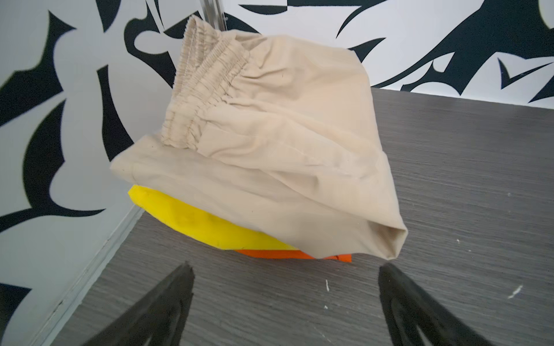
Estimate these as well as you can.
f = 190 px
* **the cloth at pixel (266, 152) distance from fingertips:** 0.11 m
